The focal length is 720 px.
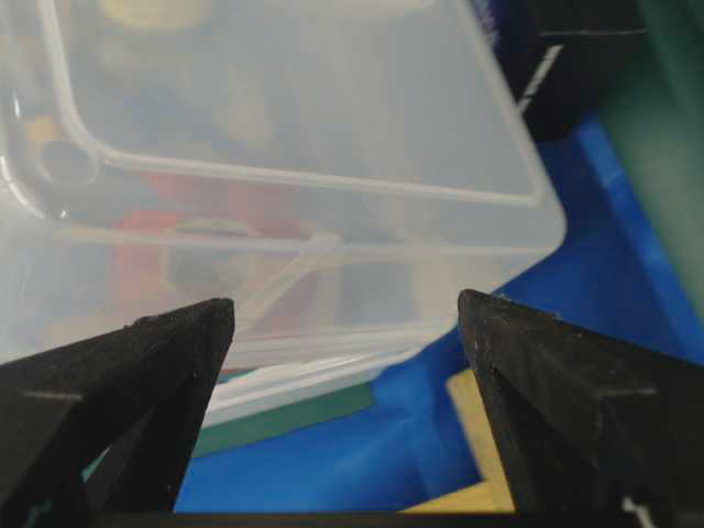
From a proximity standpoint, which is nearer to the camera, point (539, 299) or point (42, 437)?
point (42, 437)

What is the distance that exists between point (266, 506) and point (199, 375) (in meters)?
0.212

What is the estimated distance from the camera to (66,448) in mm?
85

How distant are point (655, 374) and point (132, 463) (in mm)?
83

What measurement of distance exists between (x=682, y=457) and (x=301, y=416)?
275 millimetres

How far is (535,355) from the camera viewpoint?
0.107 m

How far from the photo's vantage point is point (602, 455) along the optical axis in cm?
8.4

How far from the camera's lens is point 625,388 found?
88mm

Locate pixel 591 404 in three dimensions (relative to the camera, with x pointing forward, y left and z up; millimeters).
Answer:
(87, -30, -16)

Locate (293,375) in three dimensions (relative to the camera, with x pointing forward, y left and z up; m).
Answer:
(0.293, 0.022, -0.041)

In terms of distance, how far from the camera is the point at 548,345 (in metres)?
0.107

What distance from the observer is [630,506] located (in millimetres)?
79

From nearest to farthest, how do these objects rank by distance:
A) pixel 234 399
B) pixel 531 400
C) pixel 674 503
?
pixel 674 503
pixel 531 400
pixel 234 399

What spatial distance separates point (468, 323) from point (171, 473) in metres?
0.065

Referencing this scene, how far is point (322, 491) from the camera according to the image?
0.333m

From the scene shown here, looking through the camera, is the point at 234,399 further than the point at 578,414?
Yes

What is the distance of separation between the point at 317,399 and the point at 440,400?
6.3cm

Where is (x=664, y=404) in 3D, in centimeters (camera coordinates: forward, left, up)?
(8.3, -3.7, -1.5)

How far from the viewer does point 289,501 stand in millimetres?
330

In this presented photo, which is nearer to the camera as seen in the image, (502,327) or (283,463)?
(502,327)

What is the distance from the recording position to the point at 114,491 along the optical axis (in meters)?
0.117

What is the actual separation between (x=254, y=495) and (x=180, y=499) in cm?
3.3

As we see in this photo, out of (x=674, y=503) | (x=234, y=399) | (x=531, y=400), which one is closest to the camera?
(x=674, y=503)
